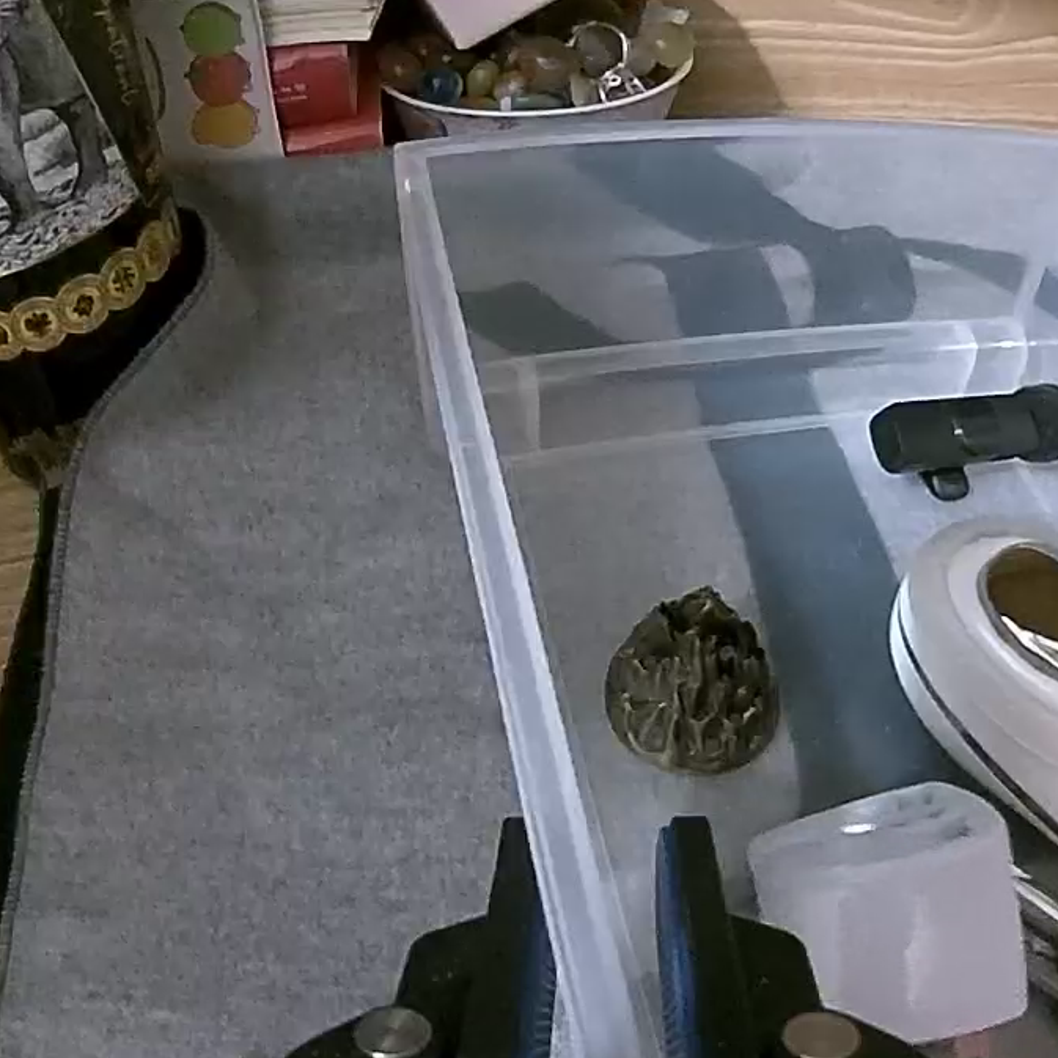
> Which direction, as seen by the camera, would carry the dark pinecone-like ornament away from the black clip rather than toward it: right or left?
left
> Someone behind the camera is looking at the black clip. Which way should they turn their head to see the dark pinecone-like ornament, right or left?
left
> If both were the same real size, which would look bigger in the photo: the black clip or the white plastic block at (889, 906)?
the white plastic block
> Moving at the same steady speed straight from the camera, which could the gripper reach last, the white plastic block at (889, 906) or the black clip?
the black clip
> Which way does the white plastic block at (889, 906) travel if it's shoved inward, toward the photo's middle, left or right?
left
